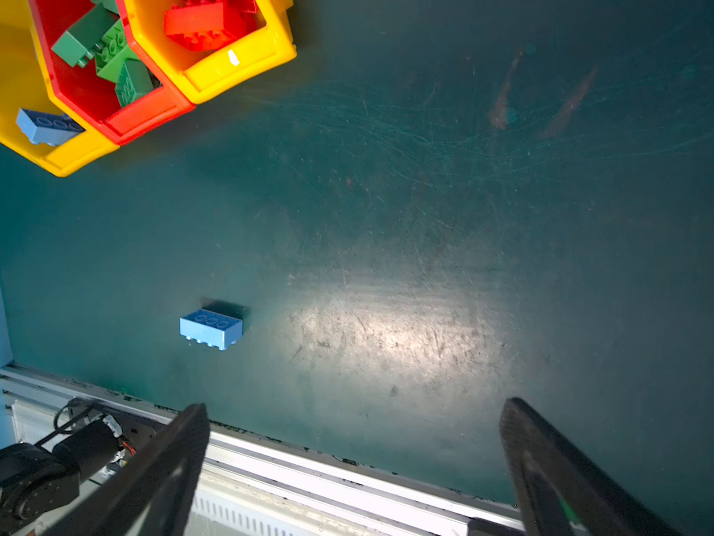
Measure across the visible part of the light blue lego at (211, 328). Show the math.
Real size ≈ 7.0 cm
Opposite edges: (180, 319), (240, 337)
Apparent size = √((240 − 180)² + (337 − 319)²) = 63 px
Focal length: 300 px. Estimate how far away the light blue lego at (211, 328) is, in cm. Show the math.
Distance = focal length × real size / apparent size = 300 × 7.0 / 63 = 33.3 cm
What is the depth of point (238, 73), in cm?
27.4
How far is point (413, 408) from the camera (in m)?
0.297
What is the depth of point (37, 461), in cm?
35.6
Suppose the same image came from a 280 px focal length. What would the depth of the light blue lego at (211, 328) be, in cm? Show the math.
Distance = focal length × real size / apparent size = 280 × 7.0 / 63 = 31.1 cm
